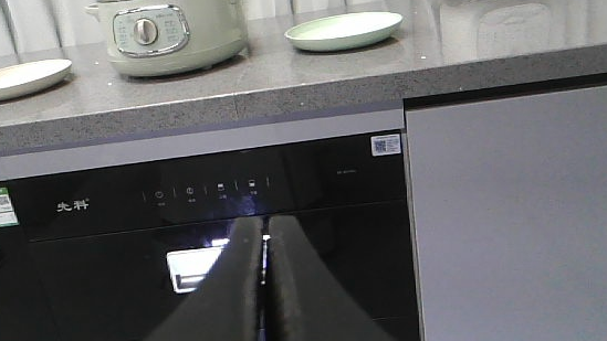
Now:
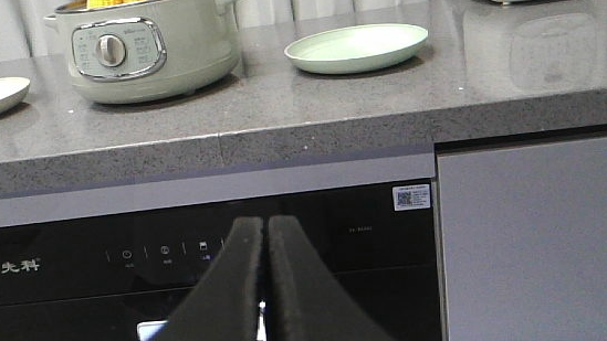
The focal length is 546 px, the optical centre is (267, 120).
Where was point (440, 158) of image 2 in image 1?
[408, 112]
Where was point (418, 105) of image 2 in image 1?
[389, 70]
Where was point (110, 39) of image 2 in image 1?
[145, 22]
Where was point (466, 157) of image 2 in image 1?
[427, 111]
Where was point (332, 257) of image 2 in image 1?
[323, 195]
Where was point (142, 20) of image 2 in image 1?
[170, 6]
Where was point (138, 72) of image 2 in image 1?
[166, 49]
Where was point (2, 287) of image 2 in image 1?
[57, 224]
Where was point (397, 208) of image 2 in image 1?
[374, 153]
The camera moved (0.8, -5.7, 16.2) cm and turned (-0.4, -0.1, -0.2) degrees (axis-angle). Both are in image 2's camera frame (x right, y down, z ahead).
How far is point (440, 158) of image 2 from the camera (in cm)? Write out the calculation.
Match in image 1: (408, 112)
Lens distortion: small
Without the rotation = (408, 112) rotated by (0.4, 0.1, 0.2) degrees = (409, 109)
Disparity in y = 109 − 158 = -49 px
Pixels from centre = 109 − 120 = -11 px
Depth = (focal length × move down − pixels from centre × move ahead) / disparity = (546 × (-5.7) − (-11) × 16.2) / (-49) = (-3112.2 − (-178.2)) / (-49) = -2934 / (-49) = 59.9 cm
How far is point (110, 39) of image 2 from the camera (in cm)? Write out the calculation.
Match in image 1: (145, 22)
Lens distortion: small
Without the rotation = (145, 22) rotated by (0.4, 0.1, 0.2) degrees = (146, 18)
Disparity in x = 146 − 110 = 36 px
Pixels from centre = 146 − 267 = -121 px
Depth = (focal length × move right − pixels from centre × move ahead) / disparity = (546 × 0.8 − (-121) × 16.2) / 36 = (436.8 − (-1960.2)) / 36 = 2397 / 36 = 66.6 cm
